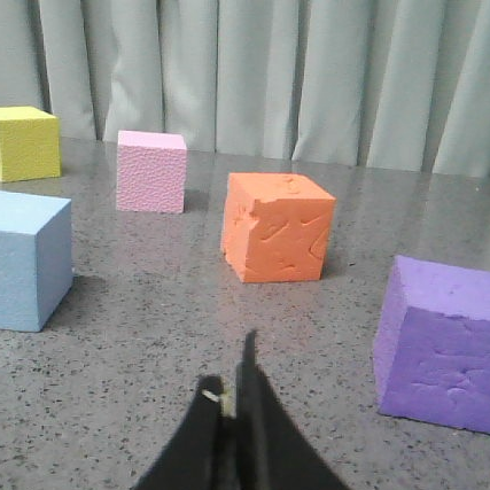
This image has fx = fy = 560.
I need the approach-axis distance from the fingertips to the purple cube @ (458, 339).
12.4 cm
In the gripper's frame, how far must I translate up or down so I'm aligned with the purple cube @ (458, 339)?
down 4.8 cm
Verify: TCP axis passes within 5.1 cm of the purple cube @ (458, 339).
no
